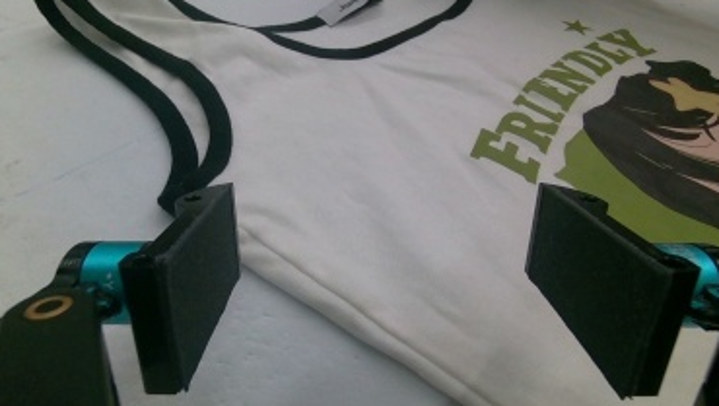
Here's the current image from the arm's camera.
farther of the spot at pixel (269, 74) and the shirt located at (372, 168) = spot at pixel (269, 74)
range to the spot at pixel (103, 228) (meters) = 0.140
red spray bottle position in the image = not visible
